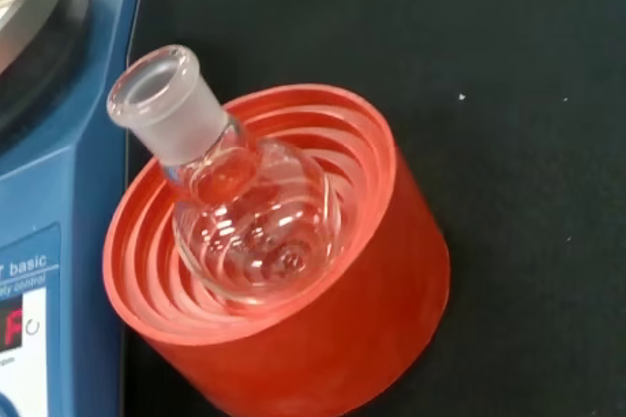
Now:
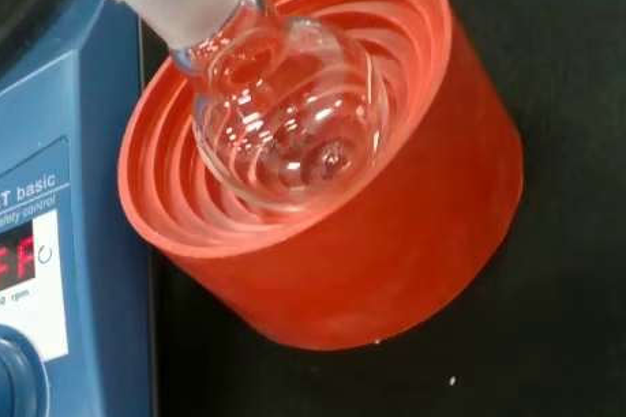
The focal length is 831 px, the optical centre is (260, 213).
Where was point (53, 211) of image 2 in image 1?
[43, 289]
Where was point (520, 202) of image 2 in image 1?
[445, 309]
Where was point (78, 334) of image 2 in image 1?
[58, 401]
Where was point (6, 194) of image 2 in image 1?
out of view
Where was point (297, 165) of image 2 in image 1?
[260, 263]
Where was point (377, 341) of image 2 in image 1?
out of view
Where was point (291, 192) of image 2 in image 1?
[253, 287]
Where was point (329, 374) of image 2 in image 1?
out of view
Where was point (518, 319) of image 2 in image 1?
[437, 412]
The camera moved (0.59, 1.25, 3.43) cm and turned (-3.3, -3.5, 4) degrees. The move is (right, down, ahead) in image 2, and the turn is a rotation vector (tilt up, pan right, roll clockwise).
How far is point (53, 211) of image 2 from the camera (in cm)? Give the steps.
Match in image 1: (43, 289)
Lens distortion: small
Corrected for the turn = (43, 289) rotated by (3.3, 3.5, -4) degrees = (101, 253)
Parallax in x = 101 − 53 = 48 px
Pixels from centre = 101 − 260 = -159 px
Depth = (focal length × move right − pixels from centre × move ahead) ÷ parallax = (831 × 0.59 − (-159) × 3.43) ÷ 48 = (490.29 − (-545.37)) ÷ 48 = 1035.66 ÷ 48 = 21.6 cm
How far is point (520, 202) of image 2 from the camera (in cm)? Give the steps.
Match in image 1: (445, 309)
Lens distortion: small
Corrected for the turn = (445, 309) rotated by (3.3, 3.5, -4) degrees = (503, 247)
Parallax in y = 247 − 202 = 45 px
Pixels from centre = 247 − 213 = 34 px
Depth = (focal length × move down − pixels from centre × move ahead) ÷ parallax = (831 × 1.25 − 34 × 3.43) ÷ 45 = (1038.75 − 116.62) ÷ 45 = 922.13 ÷ 45 = 20.5 cm
